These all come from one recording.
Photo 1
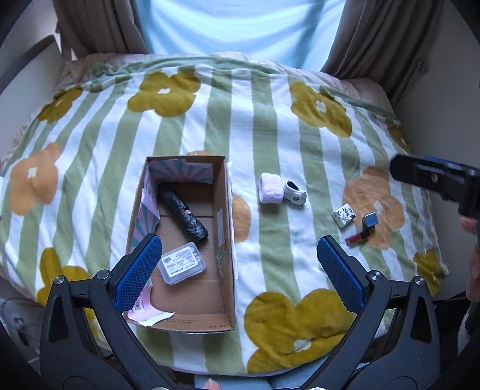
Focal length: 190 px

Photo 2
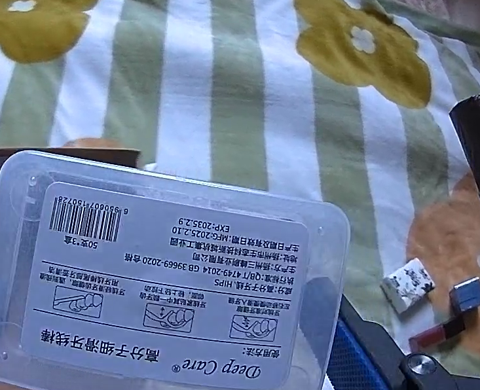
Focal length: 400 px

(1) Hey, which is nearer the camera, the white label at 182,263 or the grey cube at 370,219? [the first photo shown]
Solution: The white label
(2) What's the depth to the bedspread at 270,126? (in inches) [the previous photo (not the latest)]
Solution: 20.2 inches
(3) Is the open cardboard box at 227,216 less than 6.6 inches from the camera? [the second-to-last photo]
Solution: Nope
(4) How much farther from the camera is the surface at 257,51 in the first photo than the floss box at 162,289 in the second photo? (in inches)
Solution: 30.0 inches
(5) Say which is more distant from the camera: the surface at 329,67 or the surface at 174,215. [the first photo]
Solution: The surface at 329,67
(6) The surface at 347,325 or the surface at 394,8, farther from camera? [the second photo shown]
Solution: The surface at 394,8
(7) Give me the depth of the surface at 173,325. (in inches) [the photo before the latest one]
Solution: 8.1 inches
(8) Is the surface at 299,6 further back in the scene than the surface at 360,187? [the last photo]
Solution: Yep
